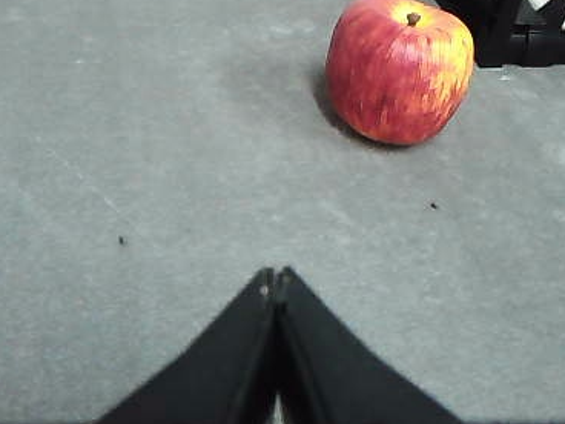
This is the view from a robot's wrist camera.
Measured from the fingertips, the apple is 22 cm away.
